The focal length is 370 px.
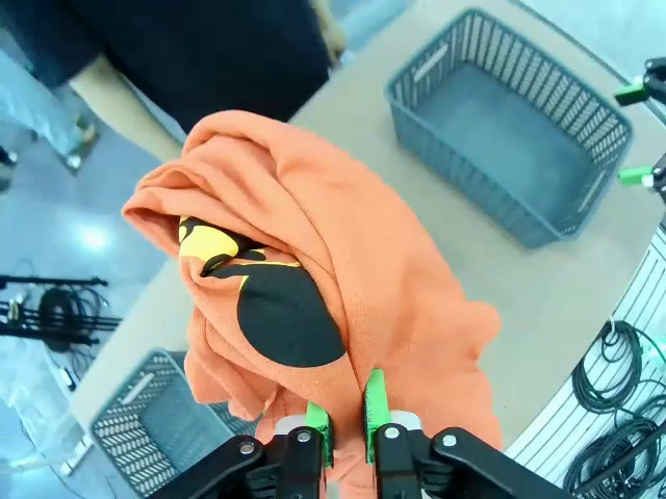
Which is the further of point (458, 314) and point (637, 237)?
point (637, 237)

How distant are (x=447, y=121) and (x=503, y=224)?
18.3cm

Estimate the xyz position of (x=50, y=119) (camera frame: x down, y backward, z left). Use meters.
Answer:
(-0.736, -1.361, 1.421)

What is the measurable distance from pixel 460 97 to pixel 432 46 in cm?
12.8

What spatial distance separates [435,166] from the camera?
52.2cm

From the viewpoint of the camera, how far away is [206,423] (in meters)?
0.55

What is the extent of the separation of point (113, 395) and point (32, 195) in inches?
85.36

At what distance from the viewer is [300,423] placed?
0.11 metres

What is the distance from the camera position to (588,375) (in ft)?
1.96

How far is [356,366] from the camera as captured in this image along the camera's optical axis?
0.416 ft

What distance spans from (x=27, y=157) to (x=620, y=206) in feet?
9.67

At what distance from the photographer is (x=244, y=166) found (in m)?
0.14

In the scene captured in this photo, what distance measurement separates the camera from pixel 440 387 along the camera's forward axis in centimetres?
14.1

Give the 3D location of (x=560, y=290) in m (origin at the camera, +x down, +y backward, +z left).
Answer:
(0.034, -0.494, -0.331)

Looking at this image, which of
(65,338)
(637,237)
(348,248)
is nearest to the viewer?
(348,248)

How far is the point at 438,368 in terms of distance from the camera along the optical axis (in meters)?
0.14

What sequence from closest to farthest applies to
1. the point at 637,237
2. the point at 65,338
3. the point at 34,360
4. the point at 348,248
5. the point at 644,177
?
the point at 348,248 → the point at 644,177 → the point at 637,237 → the point at 65,338 → the point at 34,360

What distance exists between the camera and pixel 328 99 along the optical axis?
576 mm

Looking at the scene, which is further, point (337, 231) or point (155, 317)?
point (155, 317)

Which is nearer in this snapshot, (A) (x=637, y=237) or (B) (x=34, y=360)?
(A) (x=637, y=237)

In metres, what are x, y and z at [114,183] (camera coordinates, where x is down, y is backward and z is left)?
(-0.433, -1.657, 1.143)

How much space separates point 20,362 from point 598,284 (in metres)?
2.63

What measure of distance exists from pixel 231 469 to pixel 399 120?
46.6cm
